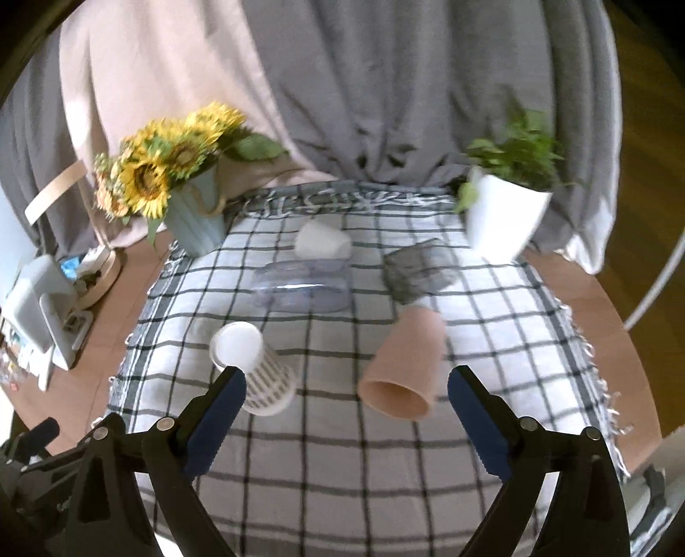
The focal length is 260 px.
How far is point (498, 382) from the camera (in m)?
0.265
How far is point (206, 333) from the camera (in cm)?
33.0
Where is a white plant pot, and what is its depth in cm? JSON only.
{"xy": [501, 219], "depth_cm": 34.0}
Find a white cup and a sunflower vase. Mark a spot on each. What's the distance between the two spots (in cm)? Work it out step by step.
White cup: at (323, 247), depth ~ 36.3 cm
Sunflower vase: at (193, 214), depth ~ 37.9 cm
Offset across the image ~ 23.9 cm
Depth offset = 37.9 - 36.3 = 1.6 cm
Distance = sqrt(offset across the image**2 + depth offset**2) = sqrt(23.9**2 + 1.6**2) = 24.0 cm
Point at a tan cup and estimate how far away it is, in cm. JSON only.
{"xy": [405, 371], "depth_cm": 21.6}
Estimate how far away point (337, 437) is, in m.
0.240
